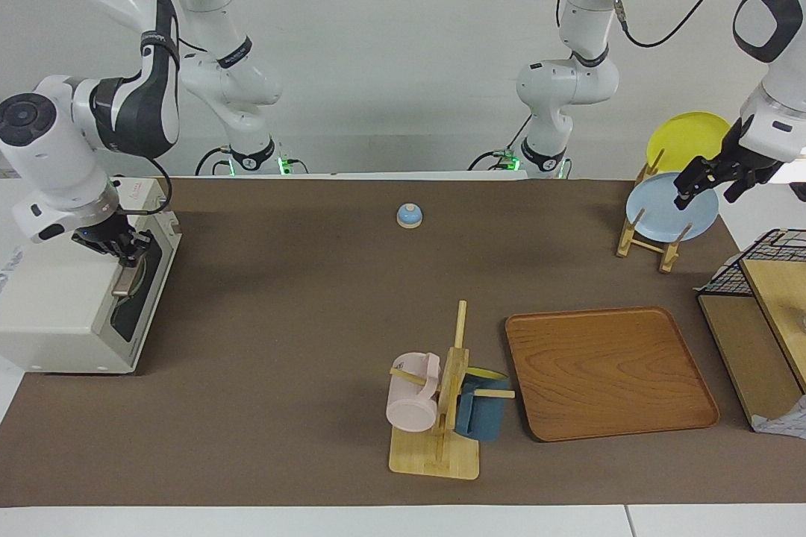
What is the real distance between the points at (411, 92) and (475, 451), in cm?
135.3
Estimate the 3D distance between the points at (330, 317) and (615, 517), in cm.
64.1
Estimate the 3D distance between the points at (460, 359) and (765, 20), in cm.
55.9
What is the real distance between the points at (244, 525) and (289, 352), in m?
0.315
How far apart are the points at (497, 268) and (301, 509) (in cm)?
64.7
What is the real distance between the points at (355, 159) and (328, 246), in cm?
96.6
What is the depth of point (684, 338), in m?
0.974
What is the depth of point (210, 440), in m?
0.842
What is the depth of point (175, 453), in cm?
82.7
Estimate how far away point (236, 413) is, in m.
0.873
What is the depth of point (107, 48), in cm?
154.3
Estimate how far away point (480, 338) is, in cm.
97.1
